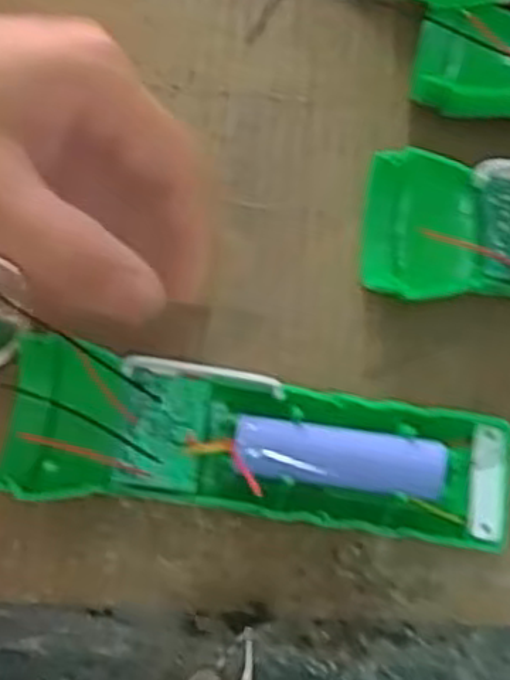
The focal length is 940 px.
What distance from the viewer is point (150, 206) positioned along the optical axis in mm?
268

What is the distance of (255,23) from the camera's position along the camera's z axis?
1.159 ft

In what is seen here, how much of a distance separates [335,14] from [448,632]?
0.23 metres

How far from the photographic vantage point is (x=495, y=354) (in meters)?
0.32

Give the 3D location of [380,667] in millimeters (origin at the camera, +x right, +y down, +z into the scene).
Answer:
(40, 105, 299)

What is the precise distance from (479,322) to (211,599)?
5.09 inches

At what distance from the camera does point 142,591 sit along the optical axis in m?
0.30

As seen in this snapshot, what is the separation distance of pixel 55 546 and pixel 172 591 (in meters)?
0.04

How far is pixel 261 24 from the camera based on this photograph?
0.35 m

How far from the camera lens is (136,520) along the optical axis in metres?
0.31

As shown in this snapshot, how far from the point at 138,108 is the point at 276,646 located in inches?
6.77

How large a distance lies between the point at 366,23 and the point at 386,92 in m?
0.03

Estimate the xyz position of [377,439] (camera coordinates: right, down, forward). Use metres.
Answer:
(0.038, 0.031, 0.287)

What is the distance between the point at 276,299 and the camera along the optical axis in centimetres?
32.4

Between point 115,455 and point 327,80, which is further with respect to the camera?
point 327,80

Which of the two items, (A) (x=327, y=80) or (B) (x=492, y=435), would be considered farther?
(A) (x=327, y=80)

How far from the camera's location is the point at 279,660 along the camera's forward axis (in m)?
0.30

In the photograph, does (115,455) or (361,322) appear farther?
(361,322)

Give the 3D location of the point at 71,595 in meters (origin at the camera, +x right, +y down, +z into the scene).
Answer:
(-0.058, 0.082, 0.305)

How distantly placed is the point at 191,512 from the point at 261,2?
0.19 m

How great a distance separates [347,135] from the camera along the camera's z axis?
0.34 metres
